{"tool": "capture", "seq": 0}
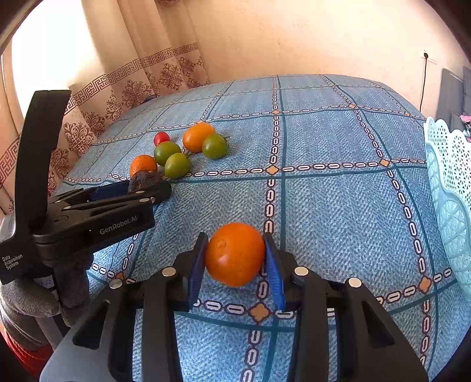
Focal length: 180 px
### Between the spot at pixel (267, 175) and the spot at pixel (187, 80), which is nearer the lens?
spot at pixel (267, 175)

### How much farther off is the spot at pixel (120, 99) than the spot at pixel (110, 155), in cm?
23.8

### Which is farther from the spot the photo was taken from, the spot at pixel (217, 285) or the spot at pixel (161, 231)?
spot at pixel (161, 231)

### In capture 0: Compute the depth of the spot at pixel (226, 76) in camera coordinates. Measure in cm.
101.1

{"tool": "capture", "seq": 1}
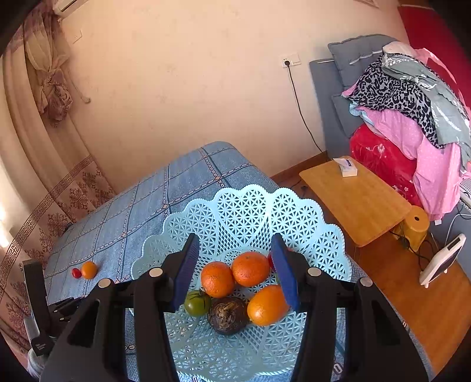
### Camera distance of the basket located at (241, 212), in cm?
24.9

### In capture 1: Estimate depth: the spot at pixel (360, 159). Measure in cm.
107.1

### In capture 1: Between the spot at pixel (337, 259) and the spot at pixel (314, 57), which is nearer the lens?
spot at pixel (337, 259)

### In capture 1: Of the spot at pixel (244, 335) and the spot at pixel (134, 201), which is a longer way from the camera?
spot at pixel (134, 201)

